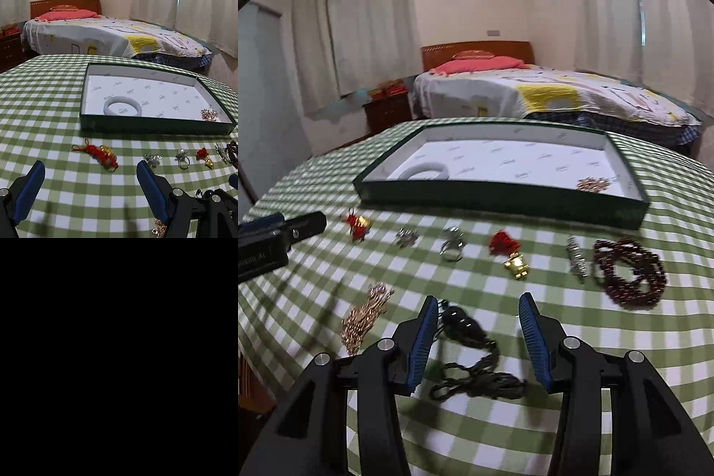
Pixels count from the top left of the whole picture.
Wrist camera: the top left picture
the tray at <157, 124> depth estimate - 21.9 cm.
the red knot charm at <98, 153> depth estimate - 18.1 cm.
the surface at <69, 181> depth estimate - 15.4 cm.
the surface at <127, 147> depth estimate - 20.8 cm.
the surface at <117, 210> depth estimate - 13.8 cm.
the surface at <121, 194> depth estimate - 15.3 cm.
